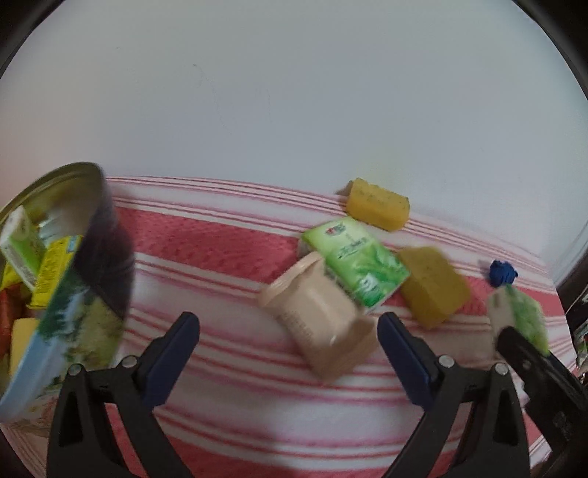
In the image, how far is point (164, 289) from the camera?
14.5cm

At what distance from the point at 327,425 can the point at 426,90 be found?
0.295m

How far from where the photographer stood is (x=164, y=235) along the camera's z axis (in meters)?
0.180

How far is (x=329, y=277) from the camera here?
5.59 inches

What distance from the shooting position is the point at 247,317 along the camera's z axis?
14.1 centimetres

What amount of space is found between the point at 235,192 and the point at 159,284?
0.429 ft

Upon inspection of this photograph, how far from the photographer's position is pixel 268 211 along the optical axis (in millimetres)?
218

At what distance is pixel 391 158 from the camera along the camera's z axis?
21.9 cm

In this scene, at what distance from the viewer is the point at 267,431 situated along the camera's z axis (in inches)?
3.63

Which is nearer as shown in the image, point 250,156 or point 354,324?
point 354,324

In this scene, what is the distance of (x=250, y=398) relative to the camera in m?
0.105

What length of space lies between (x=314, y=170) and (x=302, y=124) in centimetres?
5.7

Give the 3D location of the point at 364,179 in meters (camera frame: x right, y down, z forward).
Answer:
(0.091, -0.085, 0.246)

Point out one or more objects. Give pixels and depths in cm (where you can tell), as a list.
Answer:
- beige plastic cup (323, 316): 12.2 cm
- round tin (92, 257)

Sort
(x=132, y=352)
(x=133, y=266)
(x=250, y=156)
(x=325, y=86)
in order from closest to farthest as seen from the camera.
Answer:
1. (x=132, y=352)
2. (x=133, y=266)
3. (x=325, y=86)
4. (x=250, y=156)

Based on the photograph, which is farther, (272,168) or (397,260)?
(272,168)

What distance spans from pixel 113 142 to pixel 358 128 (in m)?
0.330

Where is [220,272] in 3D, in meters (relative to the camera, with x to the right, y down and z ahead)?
(-0.050, 0.016, 0.163)
